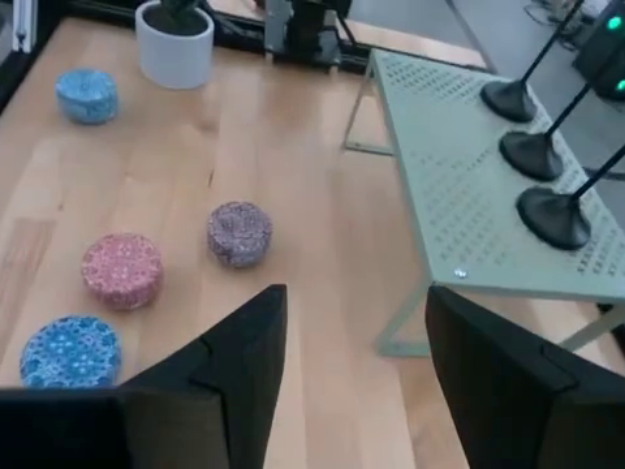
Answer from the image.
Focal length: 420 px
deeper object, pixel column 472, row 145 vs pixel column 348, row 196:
pixel column 348, row 196
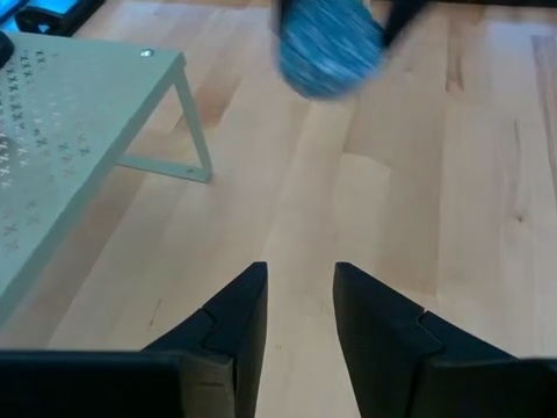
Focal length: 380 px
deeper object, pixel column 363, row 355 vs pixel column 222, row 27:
pixel column 222, row 27
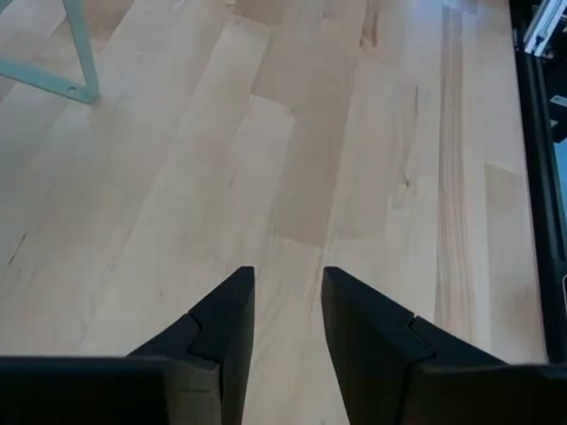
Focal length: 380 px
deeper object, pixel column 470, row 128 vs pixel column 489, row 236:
pixel column 470, row 128
